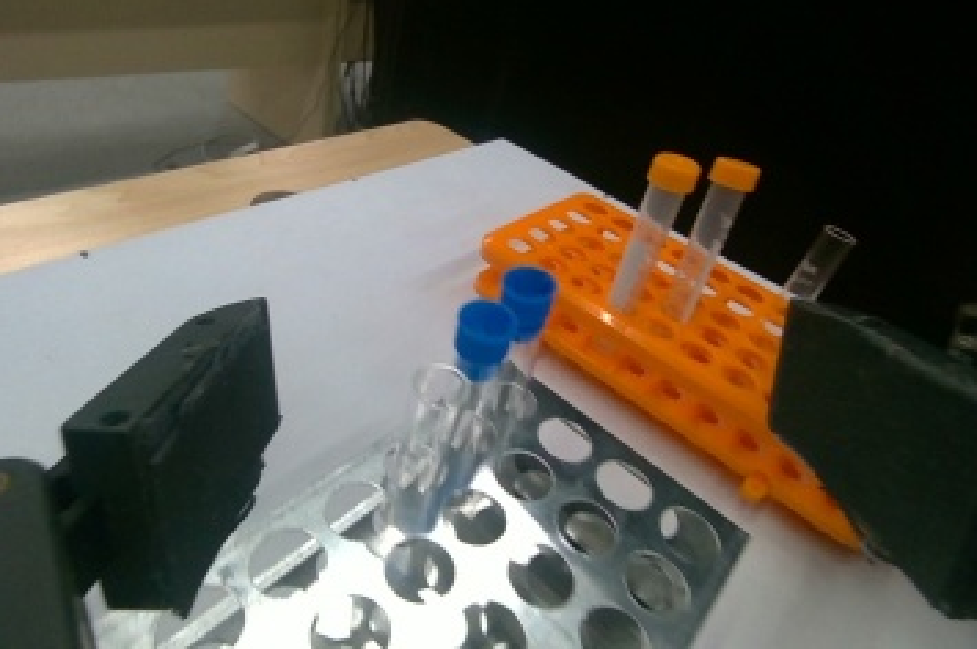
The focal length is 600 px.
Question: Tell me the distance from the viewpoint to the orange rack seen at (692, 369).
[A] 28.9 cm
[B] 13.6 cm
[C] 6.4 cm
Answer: [A] 28.9 cm

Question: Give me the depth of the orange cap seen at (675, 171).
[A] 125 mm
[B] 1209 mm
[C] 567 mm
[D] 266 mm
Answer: [D] 266 mm

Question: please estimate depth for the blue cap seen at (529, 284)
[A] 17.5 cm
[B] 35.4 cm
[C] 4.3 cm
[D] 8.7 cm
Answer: [A] 17.5 cm

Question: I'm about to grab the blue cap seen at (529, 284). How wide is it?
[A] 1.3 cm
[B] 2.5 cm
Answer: [A] 1.3 cm

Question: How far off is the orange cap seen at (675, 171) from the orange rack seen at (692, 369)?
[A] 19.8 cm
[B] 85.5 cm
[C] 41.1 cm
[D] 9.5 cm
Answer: [D] 9.5 cm

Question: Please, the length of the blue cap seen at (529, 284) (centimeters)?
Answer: 2.0 cm

